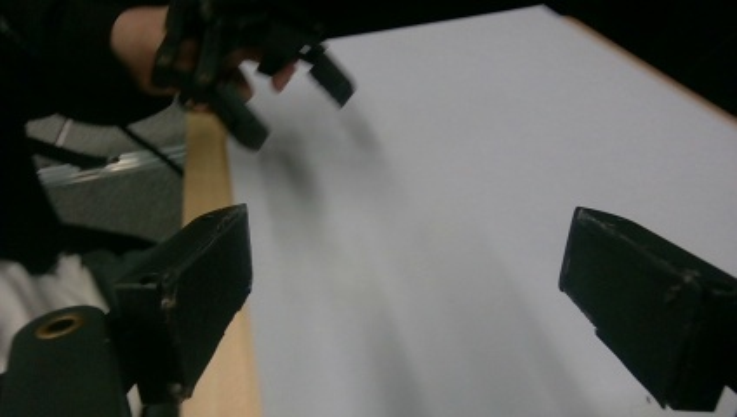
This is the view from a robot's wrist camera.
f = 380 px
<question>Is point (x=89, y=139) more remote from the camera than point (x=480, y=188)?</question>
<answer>Yep.</answer>
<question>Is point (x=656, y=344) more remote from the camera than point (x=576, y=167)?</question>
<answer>Nope.</answer>
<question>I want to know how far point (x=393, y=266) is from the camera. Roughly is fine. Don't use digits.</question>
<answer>Twenty-nine centimetres.</answer>
